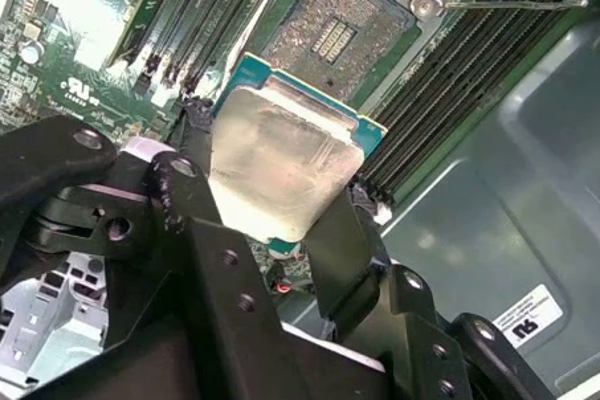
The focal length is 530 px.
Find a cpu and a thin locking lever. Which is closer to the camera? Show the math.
Cpu: pixel (286, 151), depth ≈ 14.3 cm
Thin locking lever: pixel (515, 4), depth ≈ 23.3 cm
Depths: 14.3 < 23.3
Answer: cpu
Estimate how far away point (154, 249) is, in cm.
9.9
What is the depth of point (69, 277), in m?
0.329
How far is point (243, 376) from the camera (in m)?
0.065
